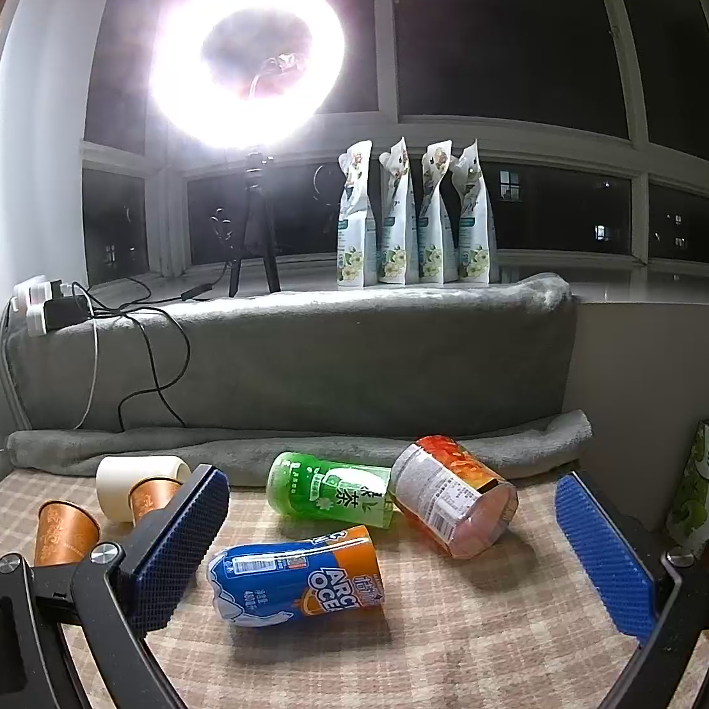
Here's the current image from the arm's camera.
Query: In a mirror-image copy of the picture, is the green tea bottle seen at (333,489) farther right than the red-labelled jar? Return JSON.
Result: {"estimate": "yes"}
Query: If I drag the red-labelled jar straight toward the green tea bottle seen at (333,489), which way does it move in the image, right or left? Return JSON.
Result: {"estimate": "left"}
